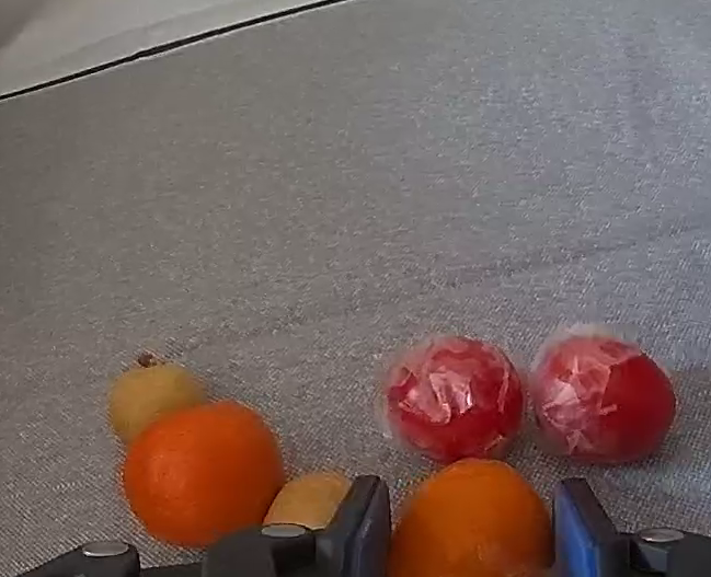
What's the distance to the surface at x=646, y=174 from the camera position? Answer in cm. about 25.8 cm
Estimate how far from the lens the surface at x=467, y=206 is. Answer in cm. about 26.3 cm
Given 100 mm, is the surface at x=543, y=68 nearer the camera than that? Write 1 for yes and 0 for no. 0
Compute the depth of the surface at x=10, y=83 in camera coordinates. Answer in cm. about 39.7 cm
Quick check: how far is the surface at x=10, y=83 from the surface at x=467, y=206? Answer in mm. about 271 mm
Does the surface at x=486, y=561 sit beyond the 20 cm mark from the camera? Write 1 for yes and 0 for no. 0
